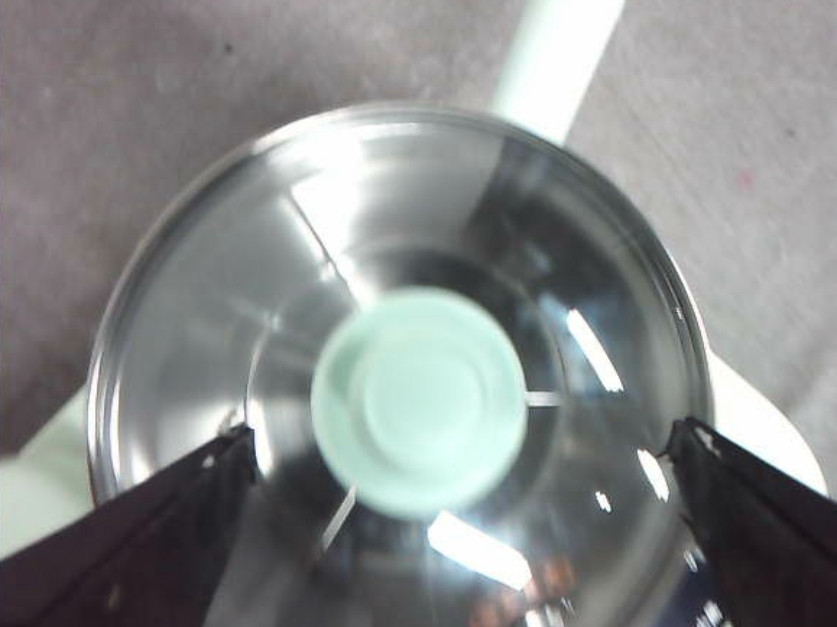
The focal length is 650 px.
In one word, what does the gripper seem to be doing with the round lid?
Grasping
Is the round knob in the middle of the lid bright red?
No, it's pale green.
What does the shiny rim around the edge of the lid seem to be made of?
The rim seems to be made of metal.
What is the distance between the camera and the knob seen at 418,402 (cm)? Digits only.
12.7
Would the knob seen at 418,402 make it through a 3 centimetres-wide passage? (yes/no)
No
